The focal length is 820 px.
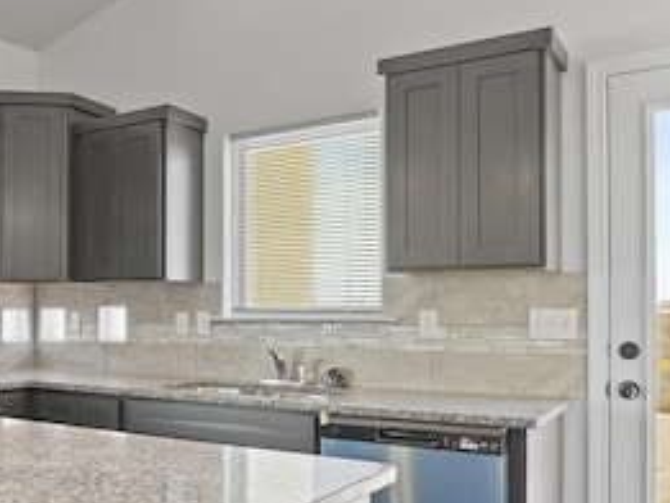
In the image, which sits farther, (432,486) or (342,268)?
(342,268)

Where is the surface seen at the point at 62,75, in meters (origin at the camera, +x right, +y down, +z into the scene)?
(-1.70, -1.10, 5.04)

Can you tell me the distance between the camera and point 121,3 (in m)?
4.85

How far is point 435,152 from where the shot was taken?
138 inches

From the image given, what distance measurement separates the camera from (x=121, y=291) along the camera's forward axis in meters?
4.71

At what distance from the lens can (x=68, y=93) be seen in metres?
4.58

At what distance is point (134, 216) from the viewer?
166 inches

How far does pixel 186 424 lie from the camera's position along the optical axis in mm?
3499

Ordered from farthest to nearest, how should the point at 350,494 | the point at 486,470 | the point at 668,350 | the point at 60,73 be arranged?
the point at 60,73 → the point at 668,350 → the point at 486,470 → the point at 350,494

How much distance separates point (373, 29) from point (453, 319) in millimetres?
1403

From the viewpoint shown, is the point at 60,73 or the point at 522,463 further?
the point at 60,73

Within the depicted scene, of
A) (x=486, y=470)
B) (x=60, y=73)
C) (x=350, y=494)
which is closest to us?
(x=350, y=494)

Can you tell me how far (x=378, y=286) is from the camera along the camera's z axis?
4.03 metres

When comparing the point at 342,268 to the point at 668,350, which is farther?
the point at 342,268

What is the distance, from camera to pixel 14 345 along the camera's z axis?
187 inches

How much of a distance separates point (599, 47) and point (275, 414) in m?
1.92

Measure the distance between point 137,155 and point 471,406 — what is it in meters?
2.17

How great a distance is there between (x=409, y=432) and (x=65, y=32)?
3.42 m

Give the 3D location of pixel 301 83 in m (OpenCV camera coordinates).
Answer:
(-0.19, -0.83, 4.26)

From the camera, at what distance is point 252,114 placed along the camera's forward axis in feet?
14.4

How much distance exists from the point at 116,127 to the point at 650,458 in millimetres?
2890

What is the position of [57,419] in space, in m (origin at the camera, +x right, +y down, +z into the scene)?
(-1.38, 0.84, 3.89)

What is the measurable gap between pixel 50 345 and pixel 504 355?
275 centimetres
